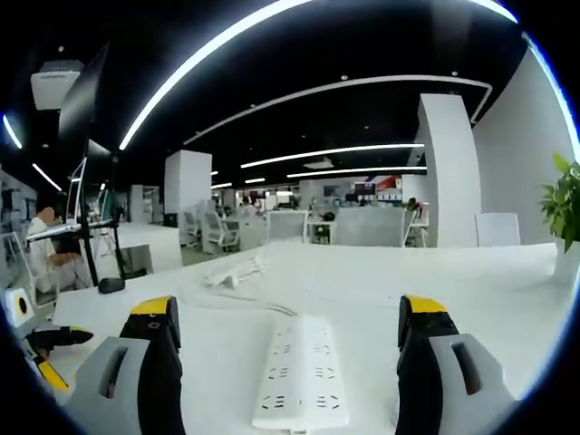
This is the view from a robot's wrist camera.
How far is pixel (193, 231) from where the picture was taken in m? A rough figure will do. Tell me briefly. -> In camera coordinates, pixel (193, 231) has a depth of 3.6m.
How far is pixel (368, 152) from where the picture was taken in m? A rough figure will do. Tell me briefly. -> In camera coordinates, pixel (368, 152) has a depth of 3.9m.
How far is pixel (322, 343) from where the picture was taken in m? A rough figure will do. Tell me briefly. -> In camera coordinates, pixel (322, 343) has a depth of 0.2m.
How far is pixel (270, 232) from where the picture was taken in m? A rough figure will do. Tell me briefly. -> In camera coordinates, pixel (270, 232) has a depth of 2.0m.
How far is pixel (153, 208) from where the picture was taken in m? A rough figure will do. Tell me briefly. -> In camera coordinates, pixel (153, 208) has a depth of 4.4m.
